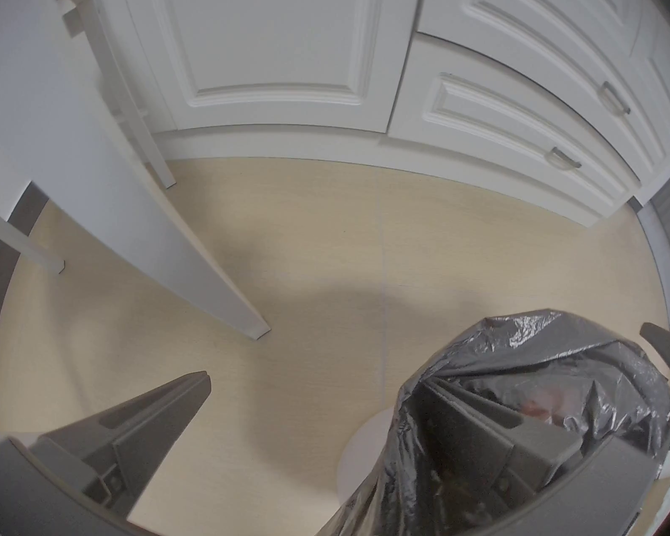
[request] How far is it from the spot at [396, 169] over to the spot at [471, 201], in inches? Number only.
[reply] 7.0
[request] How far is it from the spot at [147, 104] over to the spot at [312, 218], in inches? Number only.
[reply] 15.4
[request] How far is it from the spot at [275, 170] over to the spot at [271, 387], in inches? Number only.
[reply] 15.0
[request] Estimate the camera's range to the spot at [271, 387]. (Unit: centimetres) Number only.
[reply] 24.6
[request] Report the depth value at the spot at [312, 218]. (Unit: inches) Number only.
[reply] 14.2
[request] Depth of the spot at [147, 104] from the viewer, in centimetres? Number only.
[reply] 25.1
